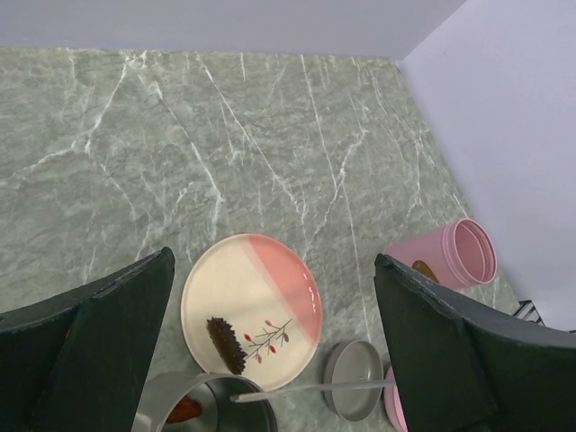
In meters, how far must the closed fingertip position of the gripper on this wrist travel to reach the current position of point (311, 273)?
0.417

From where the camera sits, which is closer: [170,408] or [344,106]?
[170,408]

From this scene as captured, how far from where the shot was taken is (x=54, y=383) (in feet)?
0.245

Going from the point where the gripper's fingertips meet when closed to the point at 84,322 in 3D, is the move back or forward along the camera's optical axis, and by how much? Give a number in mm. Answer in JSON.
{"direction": "back", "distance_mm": 64}

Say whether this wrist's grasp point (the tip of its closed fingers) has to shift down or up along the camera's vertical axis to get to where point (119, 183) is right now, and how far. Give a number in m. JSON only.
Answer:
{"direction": "up", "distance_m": 0.063}

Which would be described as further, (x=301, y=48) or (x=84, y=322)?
(x=301, y=48)

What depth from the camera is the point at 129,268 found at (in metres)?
0.121

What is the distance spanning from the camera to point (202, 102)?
0.564 m

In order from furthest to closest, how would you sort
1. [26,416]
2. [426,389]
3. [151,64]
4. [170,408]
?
[151,64]
[170,408]
[426,389]
[26,416]

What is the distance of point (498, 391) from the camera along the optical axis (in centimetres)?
6.3

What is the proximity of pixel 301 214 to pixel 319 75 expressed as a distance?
1.106 ft

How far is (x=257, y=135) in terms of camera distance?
0.600 metres

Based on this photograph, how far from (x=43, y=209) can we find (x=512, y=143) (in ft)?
3.005

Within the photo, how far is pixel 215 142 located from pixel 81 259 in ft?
0.837

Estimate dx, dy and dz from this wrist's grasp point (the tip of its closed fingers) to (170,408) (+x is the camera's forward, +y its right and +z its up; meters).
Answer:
(0.115, -0.082, -0.126)

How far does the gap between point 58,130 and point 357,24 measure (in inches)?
23.59

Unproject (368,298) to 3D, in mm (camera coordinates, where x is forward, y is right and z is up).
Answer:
(601, 139, -137)

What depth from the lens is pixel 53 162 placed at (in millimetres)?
421

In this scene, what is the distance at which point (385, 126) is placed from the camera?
80.2 centimetres

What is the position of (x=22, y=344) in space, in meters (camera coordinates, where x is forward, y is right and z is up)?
(0.065, -0.050, -0.024)

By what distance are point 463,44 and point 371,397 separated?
81.0 cm

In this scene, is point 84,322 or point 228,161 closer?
point 84,322

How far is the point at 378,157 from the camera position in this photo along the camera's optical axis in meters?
0.747

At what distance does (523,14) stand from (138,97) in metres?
0.793

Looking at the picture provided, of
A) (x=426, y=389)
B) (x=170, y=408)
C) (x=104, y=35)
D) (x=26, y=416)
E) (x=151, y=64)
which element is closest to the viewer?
(x=26, y=416)

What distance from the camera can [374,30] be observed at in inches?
30.36

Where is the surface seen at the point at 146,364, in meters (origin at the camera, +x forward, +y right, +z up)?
(0.123, -0.049, -0.051)
